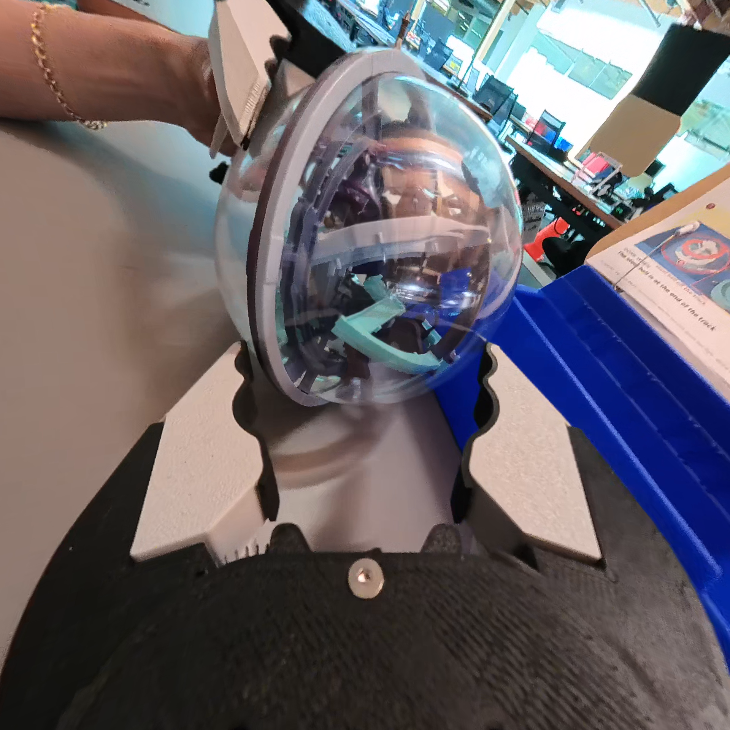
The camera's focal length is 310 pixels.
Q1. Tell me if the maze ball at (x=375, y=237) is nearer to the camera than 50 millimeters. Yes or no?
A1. no

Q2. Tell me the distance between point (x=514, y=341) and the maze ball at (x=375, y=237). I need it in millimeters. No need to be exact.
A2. 119 millimeters

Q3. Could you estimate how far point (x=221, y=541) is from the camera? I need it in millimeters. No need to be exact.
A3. 62 millimeters

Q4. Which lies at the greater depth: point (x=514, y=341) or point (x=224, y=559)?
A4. point (x=514, y=341)

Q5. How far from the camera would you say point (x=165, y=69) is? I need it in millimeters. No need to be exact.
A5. 209 millimeters

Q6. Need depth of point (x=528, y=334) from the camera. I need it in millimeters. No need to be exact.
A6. 175 millimeters

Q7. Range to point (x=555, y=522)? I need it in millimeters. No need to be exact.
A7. 62 millimeters

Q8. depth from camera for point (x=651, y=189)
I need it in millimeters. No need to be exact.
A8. 1664 millimeters

